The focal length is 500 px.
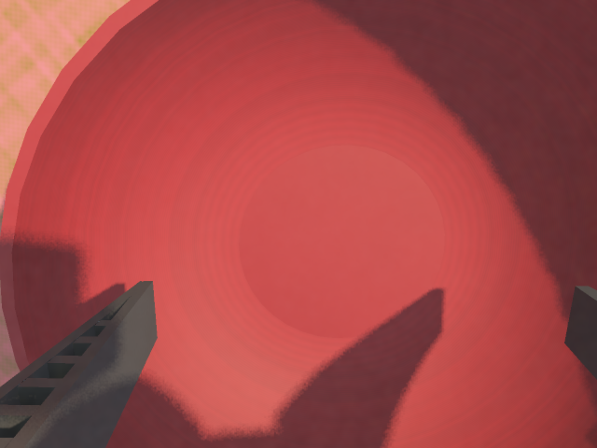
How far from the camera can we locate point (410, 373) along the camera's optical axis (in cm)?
17.3

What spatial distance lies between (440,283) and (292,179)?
2.39 inches

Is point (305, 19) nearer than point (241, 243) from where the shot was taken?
Yes

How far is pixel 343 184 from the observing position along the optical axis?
0.16 metres

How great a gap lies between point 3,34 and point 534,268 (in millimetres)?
175

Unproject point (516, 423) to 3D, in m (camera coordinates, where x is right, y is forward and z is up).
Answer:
(0.067, 0.156, -0.062)

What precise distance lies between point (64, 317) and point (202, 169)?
5.7 centimetres

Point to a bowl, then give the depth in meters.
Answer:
(354, 216), 0.161 meters

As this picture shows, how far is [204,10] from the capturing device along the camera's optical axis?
0.362 feet

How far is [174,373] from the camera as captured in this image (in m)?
0.16

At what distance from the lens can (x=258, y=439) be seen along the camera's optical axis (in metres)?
0.17

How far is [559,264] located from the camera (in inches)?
5.93

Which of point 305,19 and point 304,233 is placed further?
point 304,233

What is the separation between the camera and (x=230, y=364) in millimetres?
169

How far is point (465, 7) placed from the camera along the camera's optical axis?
117 millimetres

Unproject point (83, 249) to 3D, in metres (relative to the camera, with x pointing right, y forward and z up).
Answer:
(-0.059, 0.135, -0.007)

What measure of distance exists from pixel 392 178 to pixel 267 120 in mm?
43
